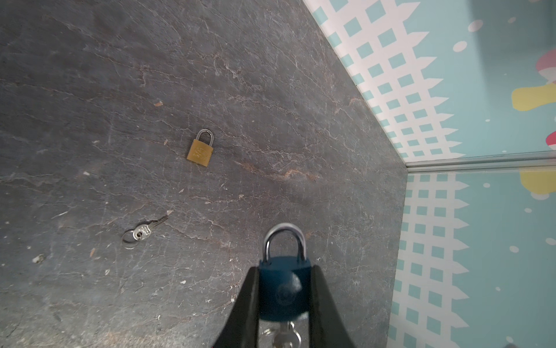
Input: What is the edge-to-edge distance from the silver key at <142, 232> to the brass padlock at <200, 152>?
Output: 2.5 in
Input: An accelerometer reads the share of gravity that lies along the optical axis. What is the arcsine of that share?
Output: 51 deg
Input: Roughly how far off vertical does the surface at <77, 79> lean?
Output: 90 deg
